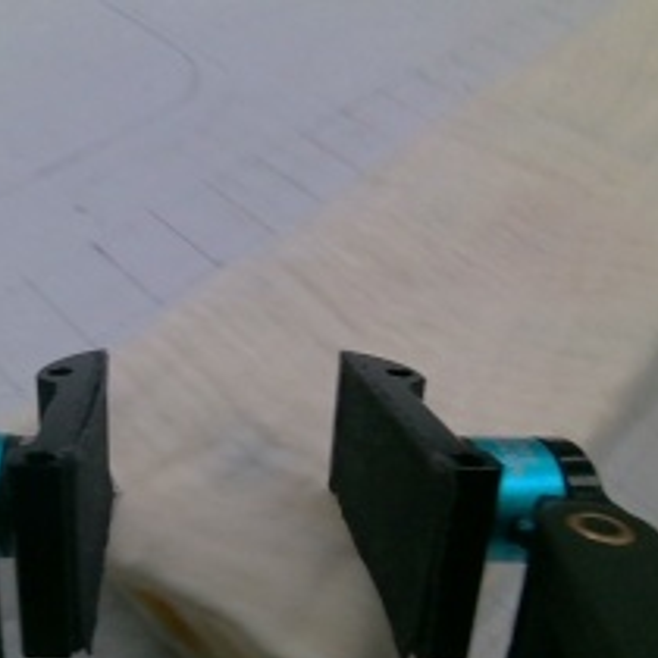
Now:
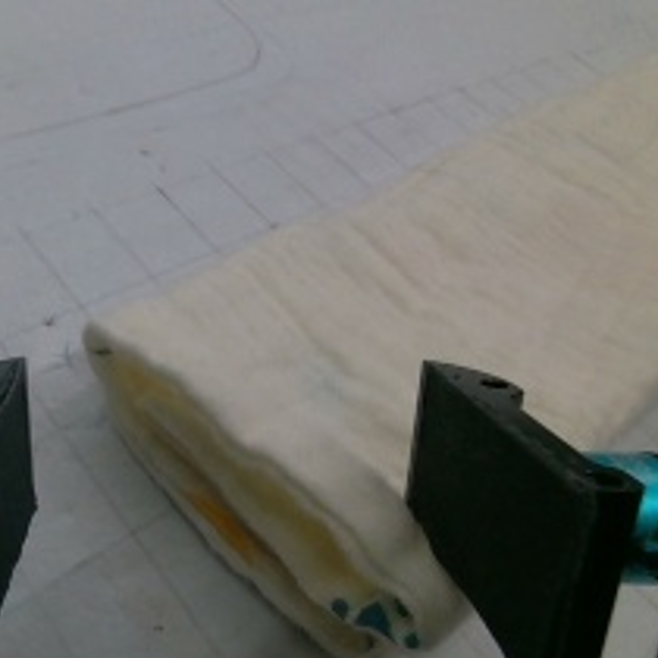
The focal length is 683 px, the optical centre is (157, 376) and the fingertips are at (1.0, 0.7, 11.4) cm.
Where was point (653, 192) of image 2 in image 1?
[624, 162]
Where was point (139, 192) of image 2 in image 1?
[75, 253]
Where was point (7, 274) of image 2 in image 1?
out of view
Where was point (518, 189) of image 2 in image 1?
[469, 188]
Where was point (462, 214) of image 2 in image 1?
[406, 230]
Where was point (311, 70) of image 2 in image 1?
[253, 84]
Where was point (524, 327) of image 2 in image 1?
[471, 358]
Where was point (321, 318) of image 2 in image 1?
[246, 385]
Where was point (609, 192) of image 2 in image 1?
[578, 166]
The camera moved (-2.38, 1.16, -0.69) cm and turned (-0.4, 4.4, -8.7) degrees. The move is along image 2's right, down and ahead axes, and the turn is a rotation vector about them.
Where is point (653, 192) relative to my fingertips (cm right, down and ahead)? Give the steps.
Match in image 1: (624, 162)
Lens distortion: small
Without the rotation = (624, 162) rotated by (0.4, -4.4, 8.7) degrees = (577, 233)
Parallax in x = 577 - 653 = -76 px
Pixels from centre = 577 - 157 = 420 px
Depth = (focal length · move right - pixels from centre · move ahead) / parallax = (683 · (-2.38) - 420 · (-0.69)) / (-76) = (-1625.54 - (-289.8)) / (-76) = -1335.74 / (-76) = 17.6 cm
Right of the camera = (x - centre x) · depth / focal length = (653 - 157) · 17.6 / 683 = 12.8 cm
Down from the camera = (y - centre y) · depth / focal length = (192 - 376) · 17.6 / 683 = -4.7 cm
From the fingertips = (right, down, depth) - fingertips = (12.8, -4.7, 17.6) - (1.0, 0.7, 11.4) = (11.8, -5.4, 6.2) cm
Is that point where the fingertips would close? no
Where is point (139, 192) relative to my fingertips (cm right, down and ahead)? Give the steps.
Match in image 1: (75, 253)
Lens distortion: small
Without the rotation = (75, 253) rotated by (0.4, -4.4, 8.7) degrees = (42, 232)
Parallax in x = 42 - 139 = -97 px
Pixels from centre = 42 - 157 = -115 px
Depth = (focal length · move right - pixels from centre · move ahead) / parallax = (683 · (-2.38) - (-115) · (-0.69)) / (-97) = (-1625.54 - 79.35) / (-97) = -1704.89 / (-97) = 17.6 cm
Right of the camera = (x - centre x) · depth / focal length = (139 - 157) · 17.6 / 683 = -0.5 cm
Down from the camera = (y - centre y) · depth / focal length = (192 - 376) · 17.6 / 683 = -4.7 cm
From the fingertips = (right, down, depth) - fingertips = (-0.5, -4.7, 17.6) - (1.0, 0.7, 11.4) = (-1.5, -5.4, 6.2) cm
Is that point where the fingertips would close? no
